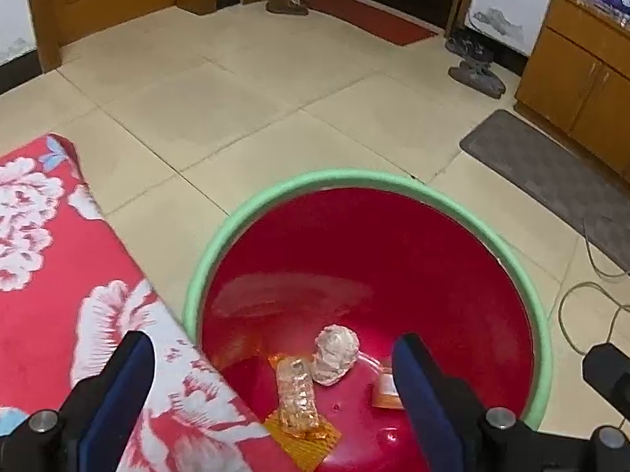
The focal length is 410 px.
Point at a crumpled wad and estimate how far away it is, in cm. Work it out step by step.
Pixel: (337, 354)
Opposite edges: (329, 386), (342, 326)
Size in pixels = sqrt((342 - 329)^2 + (386 - 326)^2) = 61 px
Real size: about 6.9 cm
Distance = focal length * real size / size in pixels = 410 * 6.9 / 61 = 46.4 cm
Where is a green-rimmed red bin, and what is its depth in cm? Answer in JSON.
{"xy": [542, 323], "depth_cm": 22.8}
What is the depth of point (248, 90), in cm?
142.4
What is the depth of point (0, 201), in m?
0.263
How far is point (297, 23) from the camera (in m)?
1.909
